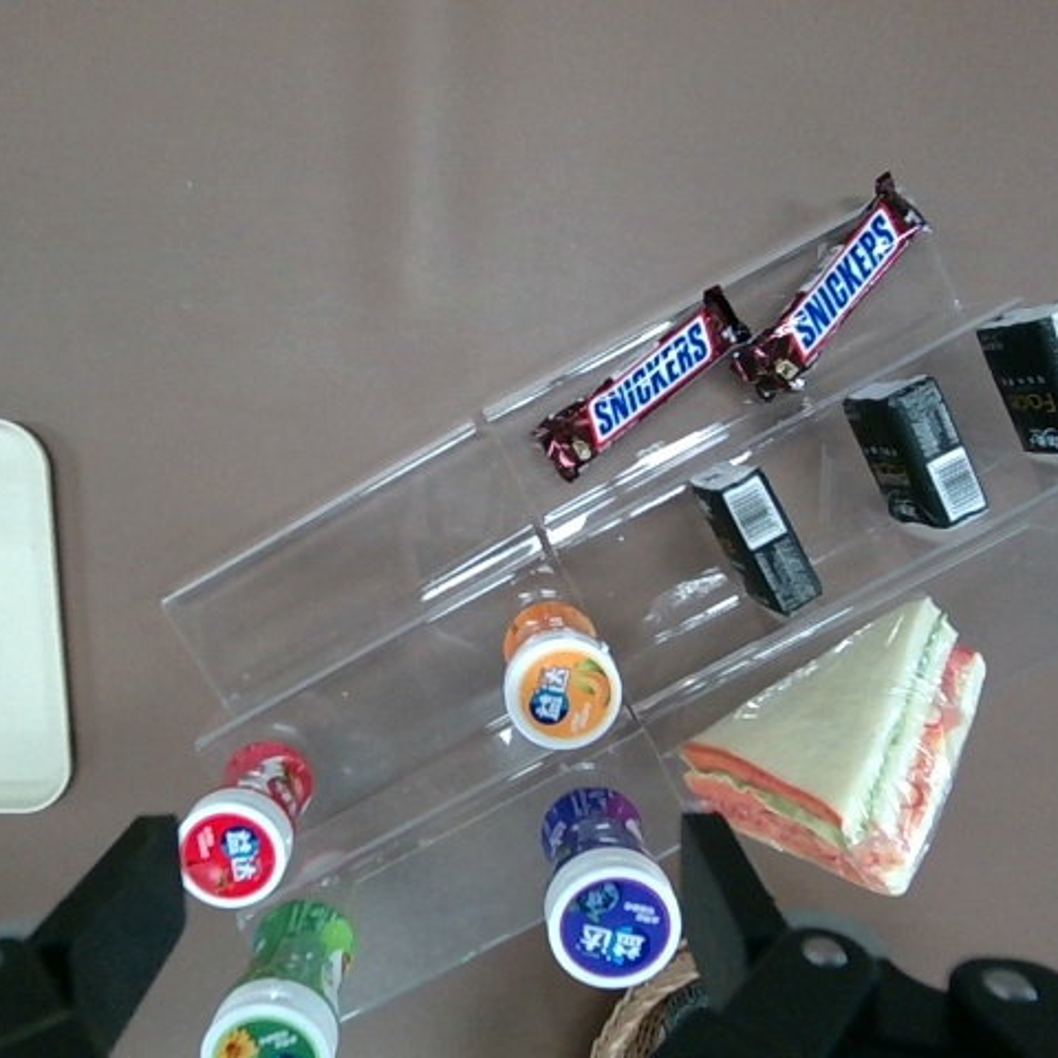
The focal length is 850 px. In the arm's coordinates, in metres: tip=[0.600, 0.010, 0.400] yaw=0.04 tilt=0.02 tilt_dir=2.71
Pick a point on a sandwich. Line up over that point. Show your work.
Sandwich: at (832, 770)
Spot straight below the gripper: (492, 537)
Error right in the image ≈ 0.138 m
Error up in the image ≈ -0.067 m
Image right, in the arm's axes = (cos(yaw), sin(yaw)) = (cos(0.04), sin(0.04)) = (0.999, 0.040)
Image up, in the arm's axes = (-sin(yaw), cos(yaw)) = (-0.040, 0.999)
Move = error right × image right + error up × image up = 0.138 × (0.999, 0.040) + (-0.067) × (-0.040, 0.999) = (0.141, -0.061) m
Target = tip + move = (0.600, 0.010) + (0.141, -0.061) = (0.741, -0.051) m
Length of the move = √(0.141² + (-0.061)²) = 0.154 m
Lined up before moving (within 0.02 m)? 0.154 ≥ 0.02, so no
